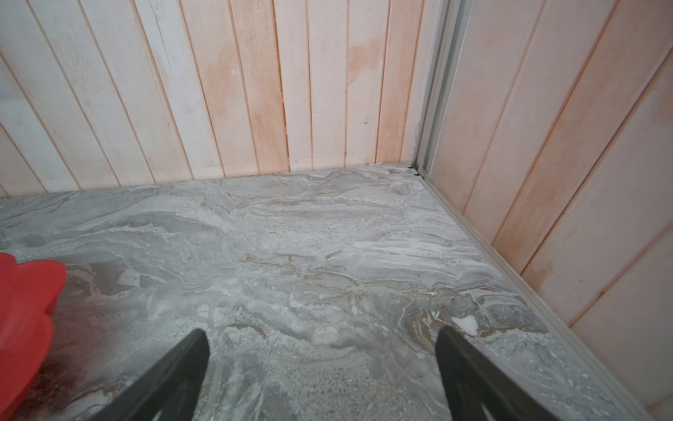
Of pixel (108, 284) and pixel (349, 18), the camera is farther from pixel (349, 18).
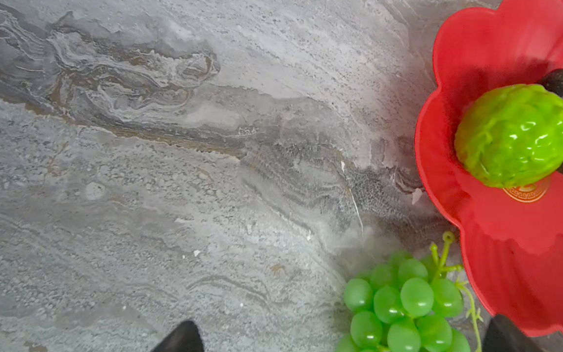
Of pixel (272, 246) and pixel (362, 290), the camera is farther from pixel (272, 246).
